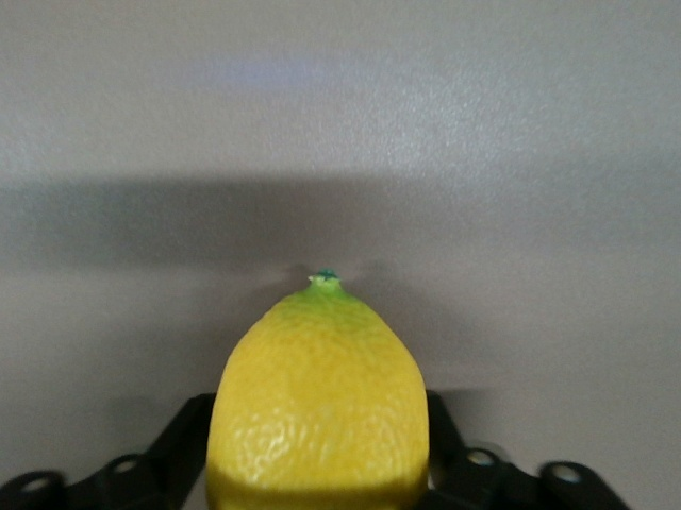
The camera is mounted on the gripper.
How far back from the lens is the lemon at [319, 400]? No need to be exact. Its depth is about 10 centimeters.
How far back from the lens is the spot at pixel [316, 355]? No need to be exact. Its depth is about 11 centimeters.
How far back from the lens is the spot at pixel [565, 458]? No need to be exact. Its depth is about 15 centimeters.
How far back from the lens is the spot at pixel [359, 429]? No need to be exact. Its depth is about 10 centimeters.
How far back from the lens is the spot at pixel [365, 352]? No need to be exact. Its depth is about 11 centimeters.
